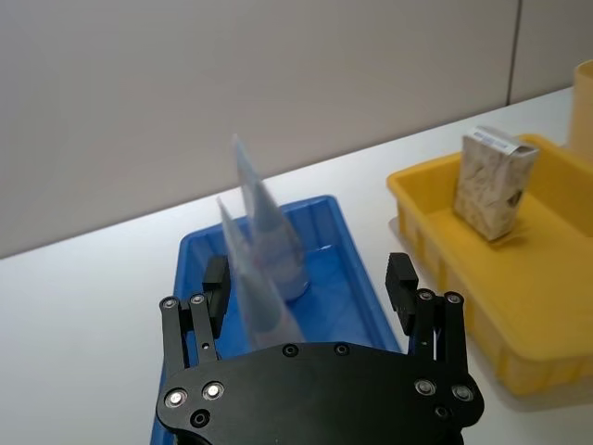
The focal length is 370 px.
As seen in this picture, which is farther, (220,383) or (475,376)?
(475,376)

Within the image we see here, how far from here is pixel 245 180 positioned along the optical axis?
30.3 centimetres

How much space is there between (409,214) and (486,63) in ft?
1.251

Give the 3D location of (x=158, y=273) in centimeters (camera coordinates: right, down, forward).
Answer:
(-18.1, 6.6, 48.3)

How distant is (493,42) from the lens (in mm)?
565

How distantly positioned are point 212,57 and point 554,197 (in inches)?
17.36

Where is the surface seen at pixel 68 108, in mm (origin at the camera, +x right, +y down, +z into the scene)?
(-285, -143, 452)

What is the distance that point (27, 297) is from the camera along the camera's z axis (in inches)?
19.21

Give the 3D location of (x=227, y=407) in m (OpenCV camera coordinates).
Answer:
(-0.019, 0.052, 0.102)

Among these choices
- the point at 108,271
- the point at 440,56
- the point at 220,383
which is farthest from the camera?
the point at 440,56

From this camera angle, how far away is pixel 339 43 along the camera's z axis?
0.503 meters

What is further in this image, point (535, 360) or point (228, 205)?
point (228, 205)

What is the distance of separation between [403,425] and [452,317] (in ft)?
0.213

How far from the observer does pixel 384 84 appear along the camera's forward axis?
0.560 meters

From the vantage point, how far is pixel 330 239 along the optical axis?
1.459 ft

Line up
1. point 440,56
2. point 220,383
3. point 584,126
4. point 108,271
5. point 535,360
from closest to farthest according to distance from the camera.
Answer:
point 220,383, point 535,360, point 584,126, point 108,271, point 440,56

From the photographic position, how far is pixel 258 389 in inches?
4.20

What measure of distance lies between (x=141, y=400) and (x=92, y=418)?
0.048 m

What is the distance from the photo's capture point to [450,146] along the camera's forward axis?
579 millimetres

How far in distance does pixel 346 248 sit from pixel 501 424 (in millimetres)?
183

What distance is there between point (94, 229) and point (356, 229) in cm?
40.2

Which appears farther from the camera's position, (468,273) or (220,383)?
(468,273)

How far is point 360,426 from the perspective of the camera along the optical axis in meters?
0.095
